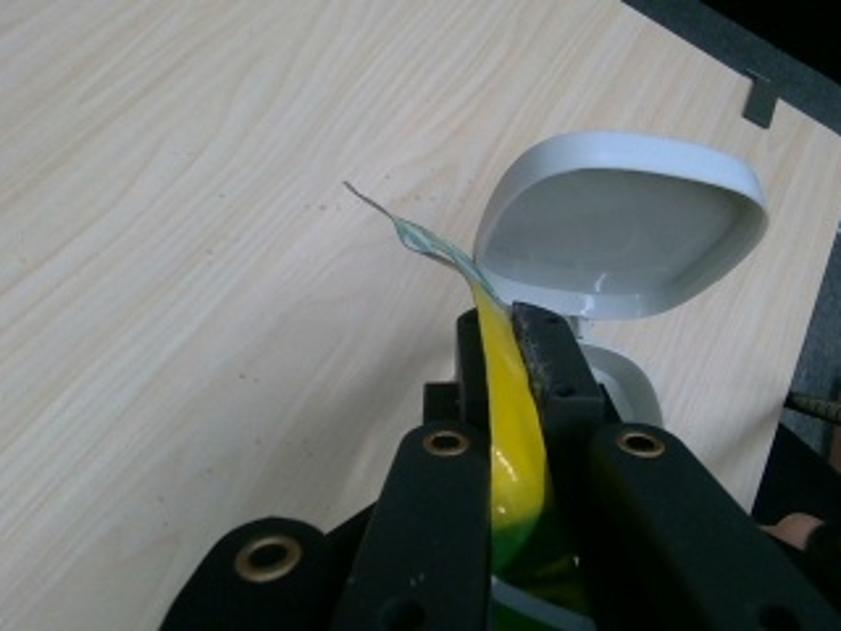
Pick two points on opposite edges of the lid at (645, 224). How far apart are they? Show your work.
Real size ≈ 7.5 cm
Edges: (482, 224), (766, 224)
Apparent size = 766 - 482 = 284 px
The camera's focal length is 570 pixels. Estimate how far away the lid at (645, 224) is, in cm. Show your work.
Depth = focal length × real size / apparent size = 570 × 7.5 / 284 = 15.1 cm
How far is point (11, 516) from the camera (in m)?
0.232
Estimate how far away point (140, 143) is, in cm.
30.5
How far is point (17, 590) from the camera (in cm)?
22.4
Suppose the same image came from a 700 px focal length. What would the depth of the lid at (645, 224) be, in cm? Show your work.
Depth = focal length × real size / apparent size = 700 × 7.5 / 284 = 18.5 cm
